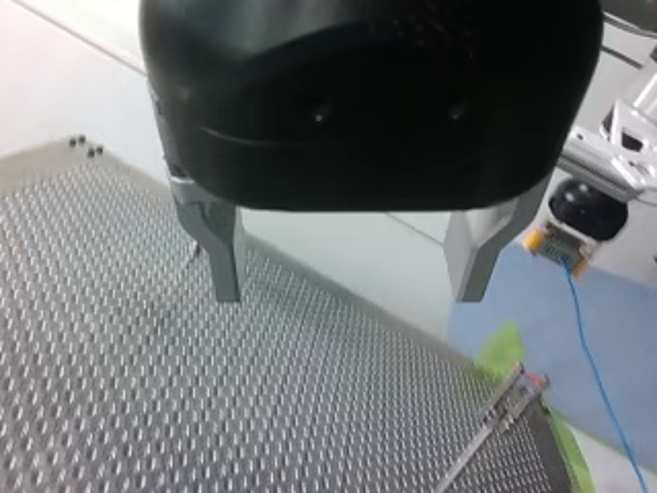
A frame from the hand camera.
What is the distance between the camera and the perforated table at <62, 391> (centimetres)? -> I'd say 47.4 centimetres.
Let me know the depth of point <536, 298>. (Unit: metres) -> Roughly 1.316 metres from the viewpoint.
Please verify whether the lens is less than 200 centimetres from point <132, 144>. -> Yes
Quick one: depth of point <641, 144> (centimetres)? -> About 54.3 centimetres from the camera.
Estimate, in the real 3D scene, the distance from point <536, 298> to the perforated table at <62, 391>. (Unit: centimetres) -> Straight line: 105.6 centimetres.
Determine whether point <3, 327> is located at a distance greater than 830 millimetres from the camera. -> No
